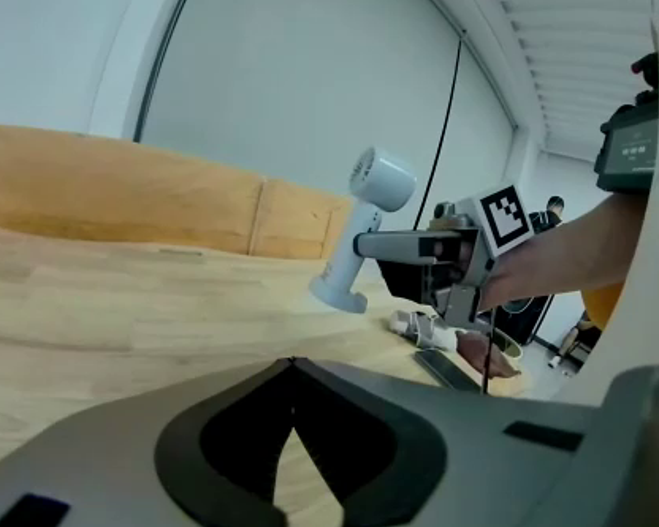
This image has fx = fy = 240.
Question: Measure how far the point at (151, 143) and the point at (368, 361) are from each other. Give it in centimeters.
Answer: 96.0 centimeters

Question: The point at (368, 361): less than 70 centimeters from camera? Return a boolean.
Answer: true

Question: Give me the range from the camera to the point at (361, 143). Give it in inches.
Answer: 48.3 inches

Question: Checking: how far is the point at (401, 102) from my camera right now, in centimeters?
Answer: 128.6 centimeters

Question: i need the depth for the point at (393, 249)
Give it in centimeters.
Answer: 22.8 centimeters

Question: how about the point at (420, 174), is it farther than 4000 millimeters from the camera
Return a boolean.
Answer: false

